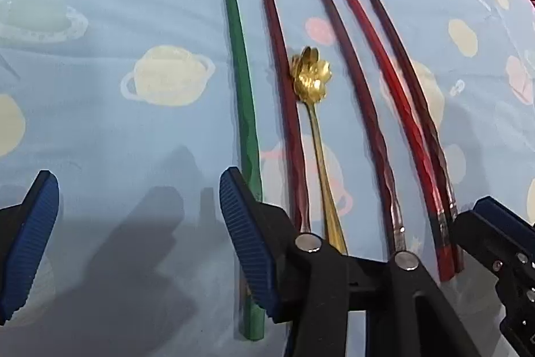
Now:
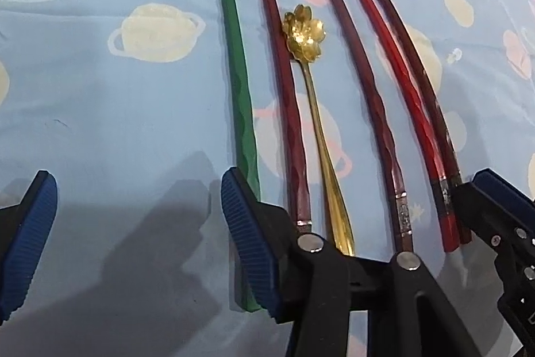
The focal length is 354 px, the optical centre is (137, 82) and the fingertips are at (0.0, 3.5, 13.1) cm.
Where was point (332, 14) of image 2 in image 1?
[338, 52]
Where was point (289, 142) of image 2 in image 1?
[294, 183]
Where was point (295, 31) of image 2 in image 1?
[303, 75]
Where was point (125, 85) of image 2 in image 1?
[138, 128]
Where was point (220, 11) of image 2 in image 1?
[230, 53]
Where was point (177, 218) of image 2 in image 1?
[183, 250]
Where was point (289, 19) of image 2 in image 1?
[297, 62]
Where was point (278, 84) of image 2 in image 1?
[284, 125]
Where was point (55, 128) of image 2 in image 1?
[70, 170]
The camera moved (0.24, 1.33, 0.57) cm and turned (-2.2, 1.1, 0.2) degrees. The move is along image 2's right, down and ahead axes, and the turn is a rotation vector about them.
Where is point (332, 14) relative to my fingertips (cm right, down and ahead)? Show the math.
In image 1: (338, 52)
Lens distortion: too large to triangulate
Depth ≈ 16.9 cm
Right of the camera ≈ 10.6 cm
Down from the camera ≈ -3.7 cm
Offset = (right, down, depth) - fingertips = (10.6, -3.7, 16.9) - (0.0, 3.5, 13.1) = (10.6, -7.2, 3.8) cm
If I closed now, would that point be between the fingertips? no
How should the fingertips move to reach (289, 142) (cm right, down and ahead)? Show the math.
In image 1: (294, 183)
Lens distortion: too large to triangulate
Depth ≈ 13.7 cm
Right of the camera ≈ 6.4 cm
Down from the camera ≈ 2.5 cm
Offset = (right, down, depth) - fingertips = (6.4, 2.5, 13.7) - (0.0, 3.5, 13.1) = (6.4, -1.0, 0.6) cm
If I closed now, would that point be between the fingertips? no
